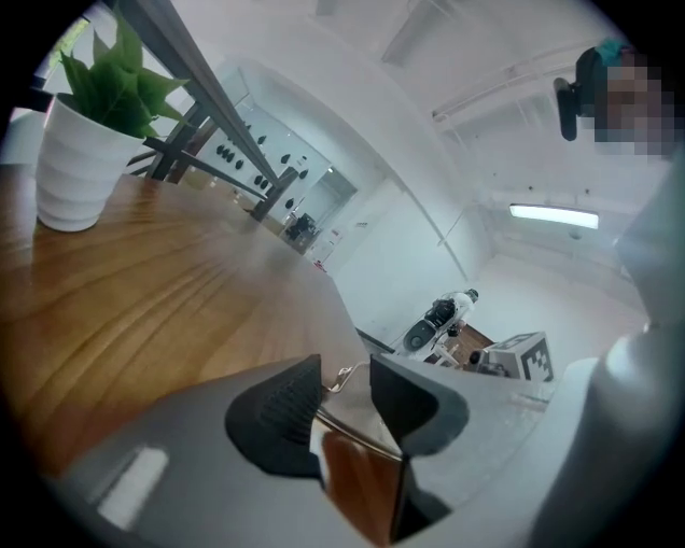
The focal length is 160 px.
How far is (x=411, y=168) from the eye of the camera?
190.9cm

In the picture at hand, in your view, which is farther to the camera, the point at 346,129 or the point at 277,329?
the point at 346,129

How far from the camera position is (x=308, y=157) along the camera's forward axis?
320.1cm

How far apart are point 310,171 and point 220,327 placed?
4.013 m

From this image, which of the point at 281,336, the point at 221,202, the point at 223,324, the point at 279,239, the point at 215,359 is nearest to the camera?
the point at 215,359

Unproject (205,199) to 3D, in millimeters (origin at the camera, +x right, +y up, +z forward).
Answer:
(-385, 209, 355)

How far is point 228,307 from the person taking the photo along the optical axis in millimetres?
162

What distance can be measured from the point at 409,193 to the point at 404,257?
3.059 feet

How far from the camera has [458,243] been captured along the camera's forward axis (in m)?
2.423

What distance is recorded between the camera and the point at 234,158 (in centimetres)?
276.6

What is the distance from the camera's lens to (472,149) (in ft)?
5.582

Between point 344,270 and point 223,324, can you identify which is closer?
point 223,324

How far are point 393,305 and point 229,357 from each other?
103.03 inches

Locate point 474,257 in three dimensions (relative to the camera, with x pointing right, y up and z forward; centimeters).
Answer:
(253.4, 31.6, 261.6)

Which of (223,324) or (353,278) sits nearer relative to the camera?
(223,324)

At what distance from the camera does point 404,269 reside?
2.376m

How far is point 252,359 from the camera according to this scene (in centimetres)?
13.2

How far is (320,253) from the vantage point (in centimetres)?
301.8

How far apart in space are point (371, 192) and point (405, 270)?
2.355m

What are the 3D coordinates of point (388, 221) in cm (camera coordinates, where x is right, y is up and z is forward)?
(62.3, 72.3, 211.8)

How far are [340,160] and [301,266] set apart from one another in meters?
3.805

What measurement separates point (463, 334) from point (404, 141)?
331.5cm

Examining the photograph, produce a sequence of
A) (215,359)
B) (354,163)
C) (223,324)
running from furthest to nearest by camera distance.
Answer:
(354,163)
(223,324)
(215,359)
